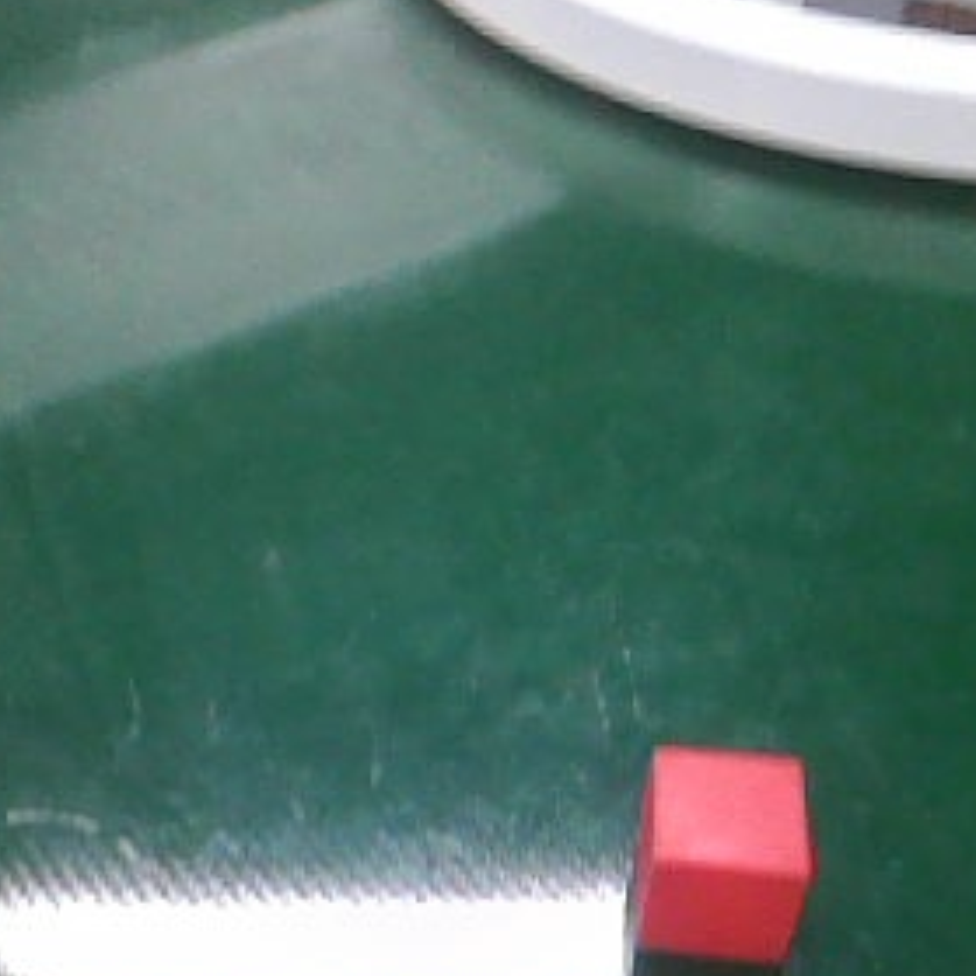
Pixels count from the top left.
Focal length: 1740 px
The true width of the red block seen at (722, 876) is 0.036 meters.
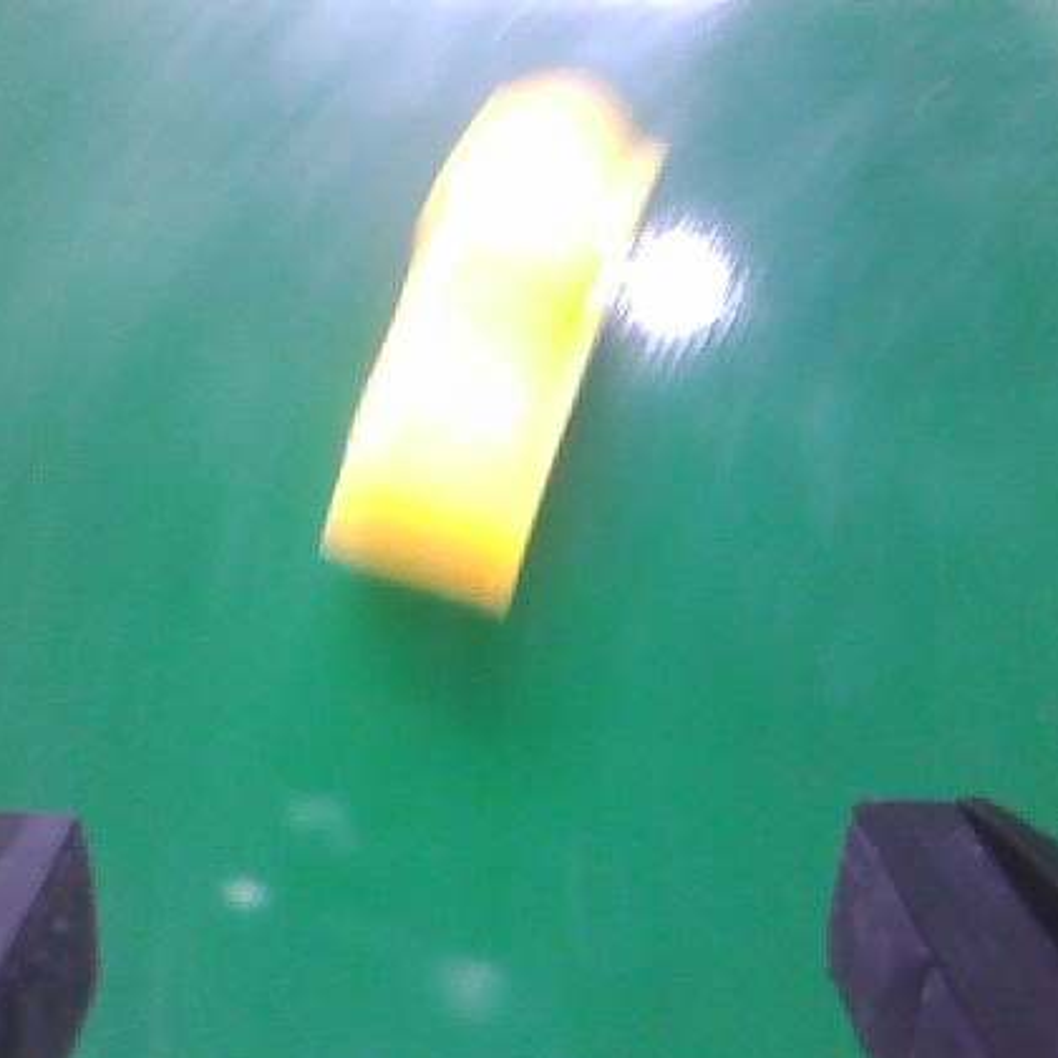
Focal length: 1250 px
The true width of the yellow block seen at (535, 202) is 0.031 meters.
